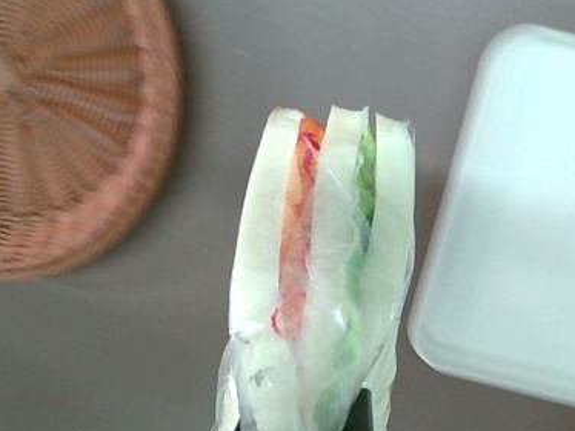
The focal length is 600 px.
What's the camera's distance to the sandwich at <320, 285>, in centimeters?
14.5cm.
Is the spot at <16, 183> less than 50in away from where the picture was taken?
Yep
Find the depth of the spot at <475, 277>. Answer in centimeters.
About 44.7cm.
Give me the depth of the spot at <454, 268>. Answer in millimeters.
Approximately 448mm.
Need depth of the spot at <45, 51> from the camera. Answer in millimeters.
Roughly 453mm from the viewpoint.
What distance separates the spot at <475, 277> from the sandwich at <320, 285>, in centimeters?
~33.3cm
